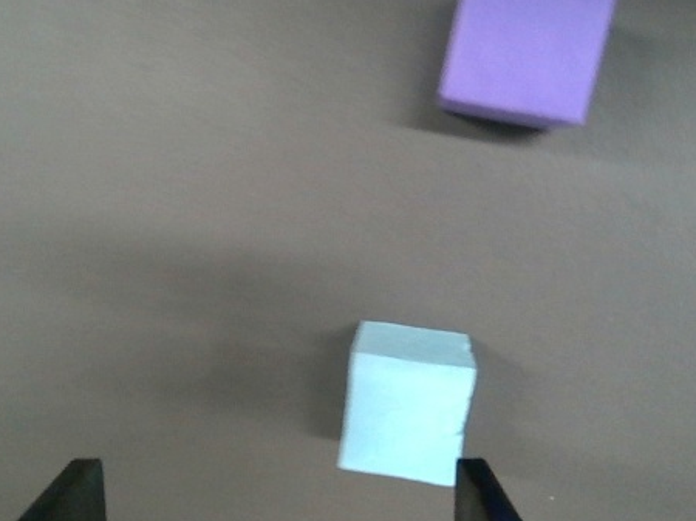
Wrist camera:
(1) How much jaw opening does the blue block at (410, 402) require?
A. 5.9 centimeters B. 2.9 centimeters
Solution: A. 5.9 centimeters
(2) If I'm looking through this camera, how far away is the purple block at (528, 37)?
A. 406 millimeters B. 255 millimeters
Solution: B. 255 millimeters
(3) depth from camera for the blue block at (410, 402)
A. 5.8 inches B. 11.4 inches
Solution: B. 11.4 inches
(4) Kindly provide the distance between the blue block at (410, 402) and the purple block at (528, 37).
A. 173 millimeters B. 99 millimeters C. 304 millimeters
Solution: A. 173 millimeters
